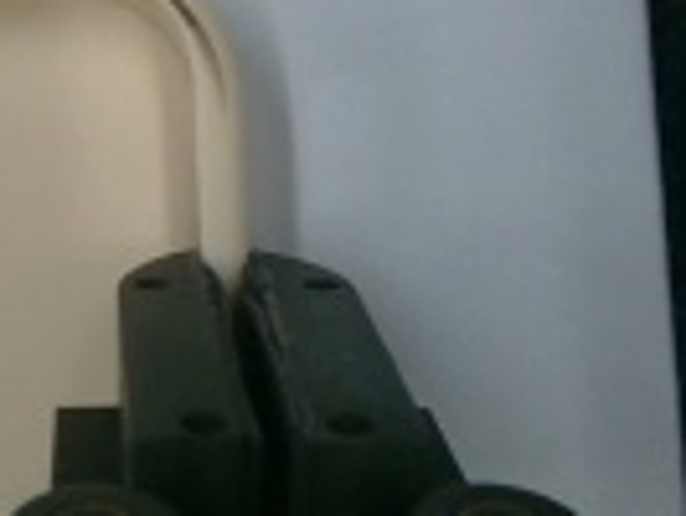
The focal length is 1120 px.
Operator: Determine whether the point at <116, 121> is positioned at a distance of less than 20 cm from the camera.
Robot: Yes
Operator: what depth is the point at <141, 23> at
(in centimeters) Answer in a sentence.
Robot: From where the picture was taken, the point at <141, 23> is about 9.8 cm away.
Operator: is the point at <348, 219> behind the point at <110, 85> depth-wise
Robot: Yes
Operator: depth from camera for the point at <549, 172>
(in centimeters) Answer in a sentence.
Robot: From the viewpoint of this photo, the point at <549, 172> is 11.7 cm away.
